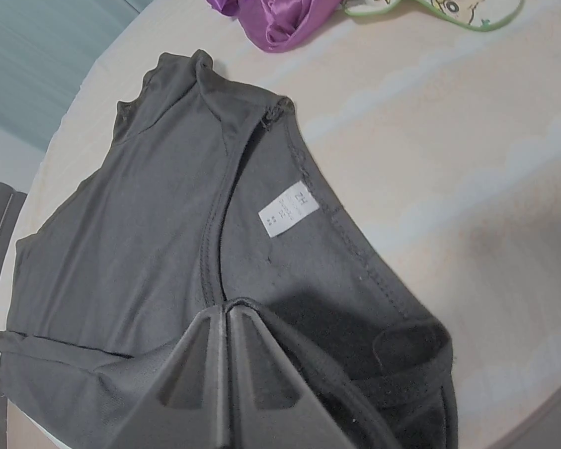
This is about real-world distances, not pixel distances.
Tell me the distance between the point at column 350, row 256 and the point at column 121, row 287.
6.9 inches.
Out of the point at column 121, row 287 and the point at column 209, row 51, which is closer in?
The point at column 121, row 287.
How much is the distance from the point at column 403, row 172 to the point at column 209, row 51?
10.9 inches.
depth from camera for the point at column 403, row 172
5.0 inches.
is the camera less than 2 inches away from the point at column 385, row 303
No.
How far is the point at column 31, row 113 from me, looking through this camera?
52.1 inches.
